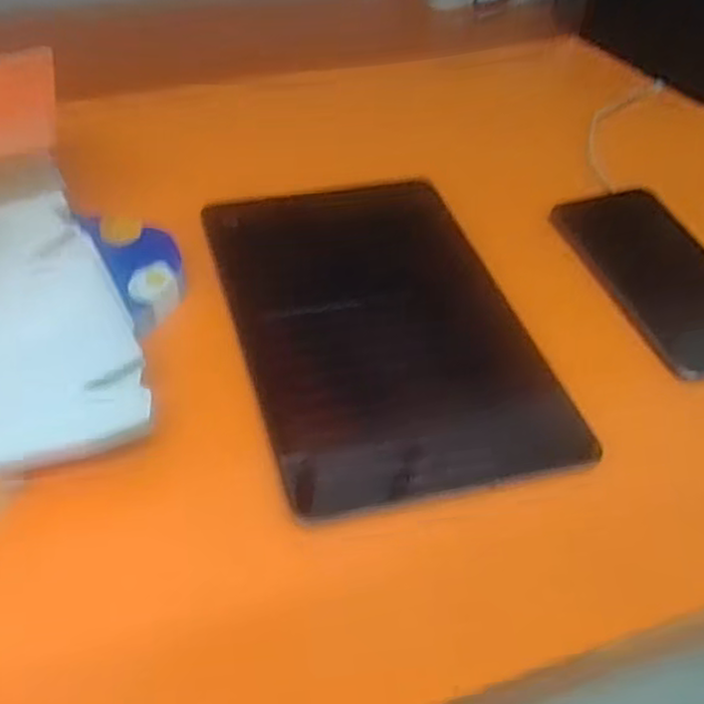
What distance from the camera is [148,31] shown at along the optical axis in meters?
0.82

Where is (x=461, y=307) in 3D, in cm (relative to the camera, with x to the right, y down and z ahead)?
(6.3, -2.4, 43.6)

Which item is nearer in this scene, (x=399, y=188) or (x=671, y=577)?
(x=671, y=577)

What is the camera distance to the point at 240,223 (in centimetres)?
48.0

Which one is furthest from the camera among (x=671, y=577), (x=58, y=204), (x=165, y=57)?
(x=165, y=57)

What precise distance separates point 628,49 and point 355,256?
0.39 m

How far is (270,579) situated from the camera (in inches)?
13.25

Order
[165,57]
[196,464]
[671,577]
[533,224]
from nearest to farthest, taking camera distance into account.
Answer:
[196,464] < [671,577] < [533,224] < [165,57]

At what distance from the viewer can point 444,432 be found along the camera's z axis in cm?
37.4

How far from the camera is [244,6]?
0.82 metres

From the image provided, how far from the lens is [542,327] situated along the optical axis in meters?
0.47

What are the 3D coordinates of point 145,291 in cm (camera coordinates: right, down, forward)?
(-11.8, -3.4, 41.5)

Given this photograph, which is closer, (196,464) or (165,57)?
(196,464)

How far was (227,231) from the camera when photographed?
47.1cm

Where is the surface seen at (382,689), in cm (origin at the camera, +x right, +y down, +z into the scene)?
(1.4, 15.6, 32.2)

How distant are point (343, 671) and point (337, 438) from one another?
0.11 m

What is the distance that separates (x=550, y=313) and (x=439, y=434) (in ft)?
0.47

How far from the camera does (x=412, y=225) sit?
491 millimetres

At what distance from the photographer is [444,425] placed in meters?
0.38

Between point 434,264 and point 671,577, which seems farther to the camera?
point 434,264

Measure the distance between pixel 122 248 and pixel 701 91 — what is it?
0.51 m

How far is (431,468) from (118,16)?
2.206 ft

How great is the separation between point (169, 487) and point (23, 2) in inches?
25.45
